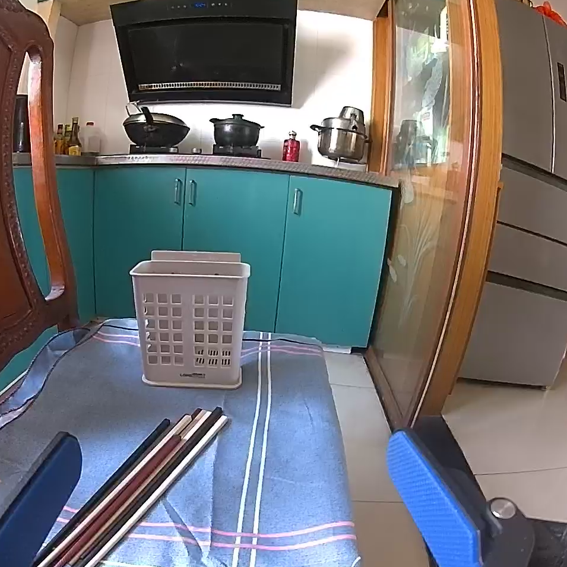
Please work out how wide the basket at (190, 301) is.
13.4 cm
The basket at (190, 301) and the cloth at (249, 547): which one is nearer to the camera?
The cloth
